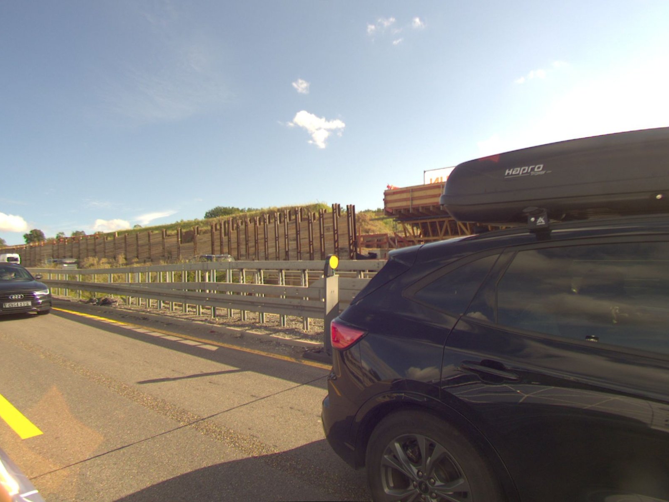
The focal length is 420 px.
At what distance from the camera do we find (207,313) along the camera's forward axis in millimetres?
10584

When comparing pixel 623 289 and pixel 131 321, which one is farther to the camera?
pixel 131 321

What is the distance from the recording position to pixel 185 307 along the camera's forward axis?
11007 mm

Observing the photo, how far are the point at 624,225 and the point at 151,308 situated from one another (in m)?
12.2

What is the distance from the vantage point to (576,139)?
6.66 feet

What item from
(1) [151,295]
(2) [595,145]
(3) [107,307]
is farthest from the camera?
(3) [107,307]

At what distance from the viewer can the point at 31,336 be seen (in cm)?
824

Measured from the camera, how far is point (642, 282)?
1.64 metres

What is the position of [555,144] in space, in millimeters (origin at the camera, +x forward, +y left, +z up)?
(2071, -1084, 510)

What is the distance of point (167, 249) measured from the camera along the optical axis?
4265 centimetres

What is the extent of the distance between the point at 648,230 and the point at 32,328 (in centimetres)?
1126

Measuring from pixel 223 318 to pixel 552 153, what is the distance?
8954mm

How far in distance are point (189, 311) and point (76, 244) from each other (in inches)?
2301

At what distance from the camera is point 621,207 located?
1765mm

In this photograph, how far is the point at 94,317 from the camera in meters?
11.0

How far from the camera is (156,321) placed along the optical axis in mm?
9955

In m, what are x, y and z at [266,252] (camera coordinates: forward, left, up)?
(32.92, 5.40, -0.08)

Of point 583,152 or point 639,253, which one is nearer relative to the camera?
point 639,253

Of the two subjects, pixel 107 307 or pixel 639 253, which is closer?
pixel 639 253

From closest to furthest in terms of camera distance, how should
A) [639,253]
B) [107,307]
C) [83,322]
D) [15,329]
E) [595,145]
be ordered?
[639,253]
[595,145]
[15,329]
[83,322]
[107,307]

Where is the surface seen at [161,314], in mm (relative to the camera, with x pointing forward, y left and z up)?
(10746, 4506, -1609)

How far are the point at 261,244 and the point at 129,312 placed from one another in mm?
22117

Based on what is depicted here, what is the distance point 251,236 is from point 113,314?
2287cm
